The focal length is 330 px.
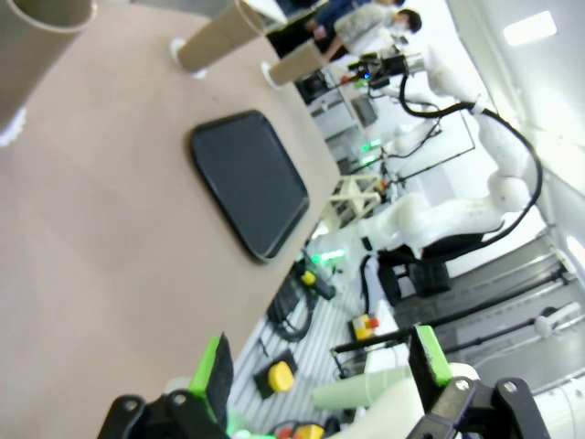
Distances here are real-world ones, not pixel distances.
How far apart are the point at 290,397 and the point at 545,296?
12.390 feet

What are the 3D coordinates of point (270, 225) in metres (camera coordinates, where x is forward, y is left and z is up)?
(0.637, 0.043, -0.001)

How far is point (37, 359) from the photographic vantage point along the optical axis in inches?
8.32

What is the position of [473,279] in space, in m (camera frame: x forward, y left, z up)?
(3.736, -2.258, -0.682)

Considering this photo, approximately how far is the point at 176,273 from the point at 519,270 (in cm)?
432.5

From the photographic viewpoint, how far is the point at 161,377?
12.50 inches

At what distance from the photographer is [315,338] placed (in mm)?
919

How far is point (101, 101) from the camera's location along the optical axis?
1.216 feet

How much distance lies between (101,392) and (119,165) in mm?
263

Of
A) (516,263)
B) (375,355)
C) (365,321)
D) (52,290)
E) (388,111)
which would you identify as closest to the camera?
(52,290)

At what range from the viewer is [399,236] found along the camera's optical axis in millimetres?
1039

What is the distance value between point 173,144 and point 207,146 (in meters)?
0.079

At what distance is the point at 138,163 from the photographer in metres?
0.404

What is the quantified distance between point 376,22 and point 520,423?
2.545 meters

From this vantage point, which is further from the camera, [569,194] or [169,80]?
[569,194]

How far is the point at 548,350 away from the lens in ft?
8.082

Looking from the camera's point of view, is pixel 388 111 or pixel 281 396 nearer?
pixel 281 396

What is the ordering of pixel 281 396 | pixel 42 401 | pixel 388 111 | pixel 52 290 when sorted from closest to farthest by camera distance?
pixel 42 401, pixel 52 290, pixel 281 396, pixel 388 111

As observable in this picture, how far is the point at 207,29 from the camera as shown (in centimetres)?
51.3

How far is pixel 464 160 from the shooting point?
10.009 ft

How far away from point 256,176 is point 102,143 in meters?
0.341

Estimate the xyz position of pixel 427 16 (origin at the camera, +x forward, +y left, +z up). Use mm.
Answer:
(2921, -1460, 2261)

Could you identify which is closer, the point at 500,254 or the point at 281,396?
the point at 281,396
